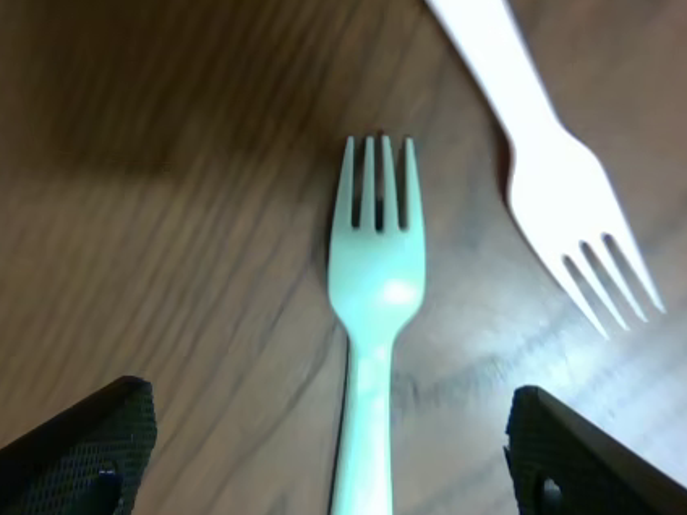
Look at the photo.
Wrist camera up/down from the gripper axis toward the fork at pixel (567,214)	up
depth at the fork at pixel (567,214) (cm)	14
